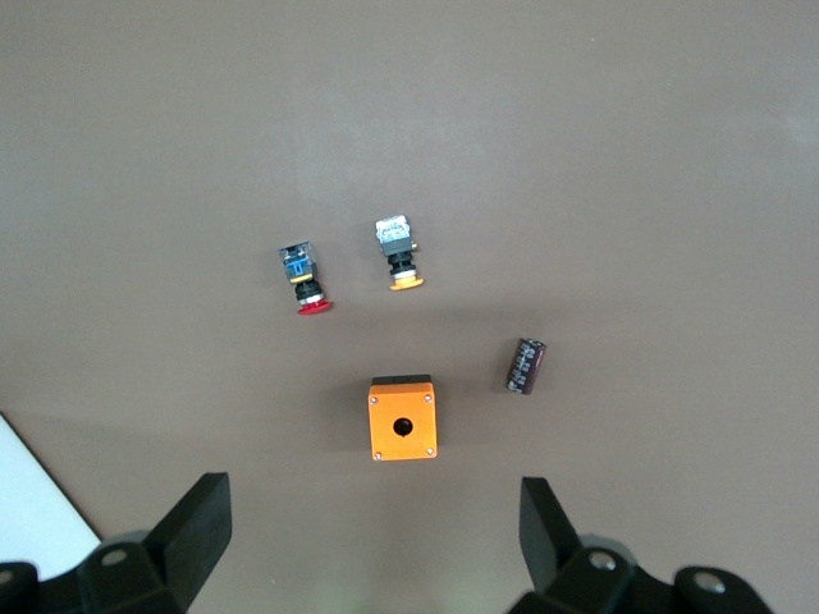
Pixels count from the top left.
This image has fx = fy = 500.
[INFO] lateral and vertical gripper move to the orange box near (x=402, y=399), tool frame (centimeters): right: 0.3 and down: 8.4
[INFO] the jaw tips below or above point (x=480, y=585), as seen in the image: above
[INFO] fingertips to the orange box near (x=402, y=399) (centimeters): 38.3
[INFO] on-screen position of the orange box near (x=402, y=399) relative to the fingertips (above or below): above
